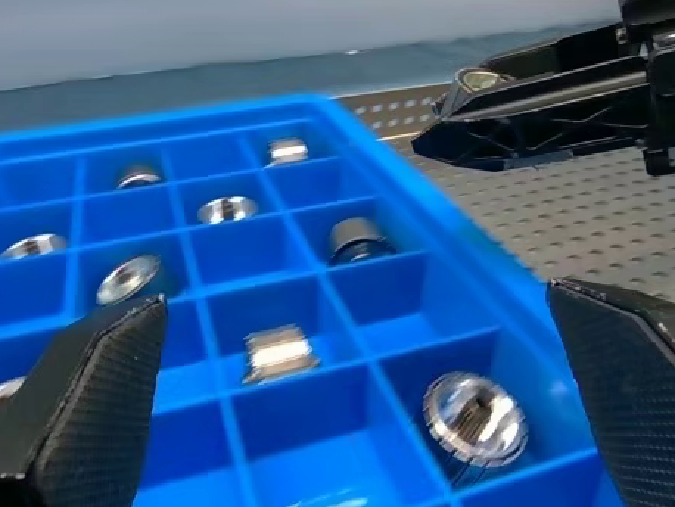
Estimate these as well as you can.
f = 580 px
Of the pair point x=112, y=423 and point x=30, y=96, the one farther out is point x=30, y=96.
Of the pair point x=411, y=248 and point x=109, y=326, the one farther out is point x=411, y=248.
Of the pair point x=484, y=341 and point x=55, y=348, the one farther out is point x=484, y=341.
